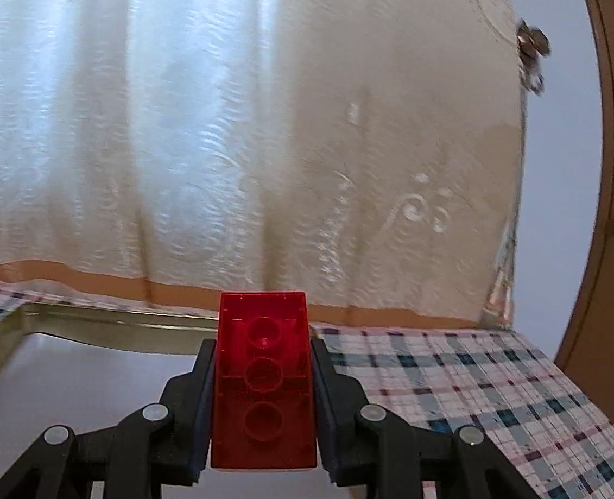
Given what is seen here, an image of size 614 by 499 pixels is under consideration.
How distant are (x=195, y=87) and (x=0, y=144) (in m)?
0.29

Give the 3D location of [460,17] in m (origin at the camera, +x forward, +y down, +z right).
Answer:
(0.294, -0.272, 0.193)

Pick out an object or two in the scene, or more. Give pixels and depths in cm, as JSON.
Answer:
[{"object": "gold-rimmed tray", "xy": [127, 318], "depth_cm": 27.0}, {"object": "red hollow plastic building brick", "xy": [264, 380], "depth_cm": 10.1}]

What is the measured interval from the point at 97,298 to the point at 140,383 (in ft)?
0.62

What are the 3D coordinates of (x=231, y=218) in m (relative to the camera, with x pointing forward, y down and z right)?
(0.357, -0.034, -0.082)

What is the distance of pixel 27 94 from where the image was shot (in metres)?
0.30

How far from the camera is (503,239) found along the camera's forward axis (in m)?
0.40

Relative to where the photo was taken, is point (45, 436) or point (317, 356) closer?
point (45, 436)

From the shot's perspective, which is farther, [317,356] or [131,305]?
[131,305]

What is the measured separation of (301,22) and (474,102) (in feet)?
0.71

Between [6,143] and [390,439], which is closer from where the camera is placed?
[390,439]

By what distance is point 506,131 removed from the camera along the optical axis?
34.6 centimetres

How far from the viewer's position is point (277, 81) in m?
0.33

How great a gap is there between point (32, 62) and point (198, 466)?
522 millimetres

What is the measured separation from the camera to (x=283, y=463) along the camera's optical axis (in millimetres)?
84

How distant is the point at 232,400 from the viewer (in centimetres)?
9.4

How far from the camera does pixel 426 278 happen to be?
1.321 ft

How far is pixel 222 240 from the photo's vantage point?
365 mm
